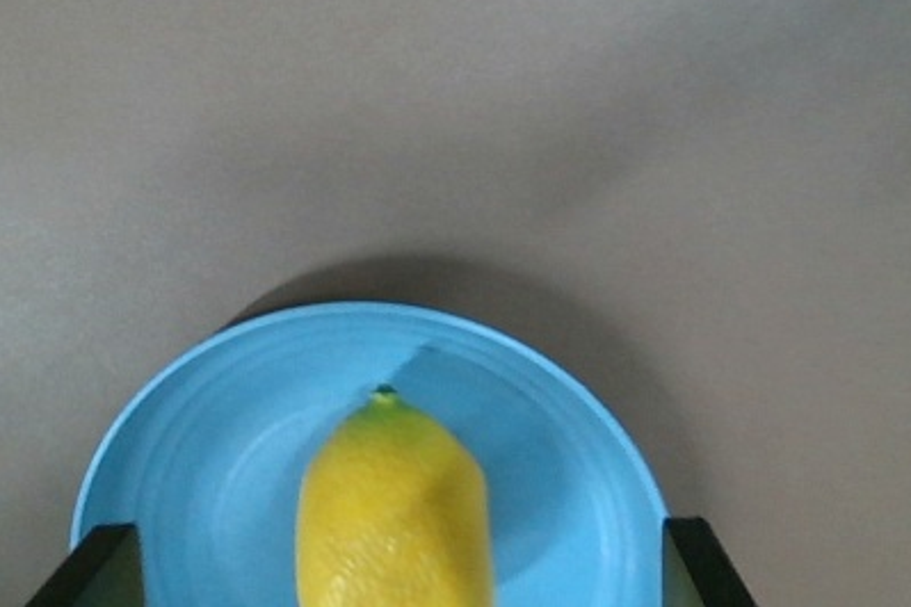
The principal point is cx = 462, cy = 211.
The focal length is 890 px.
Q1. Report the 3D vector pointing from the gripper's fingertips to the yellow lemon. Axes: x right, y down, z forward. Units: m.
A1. (-0.008, 0.033, 0.078)

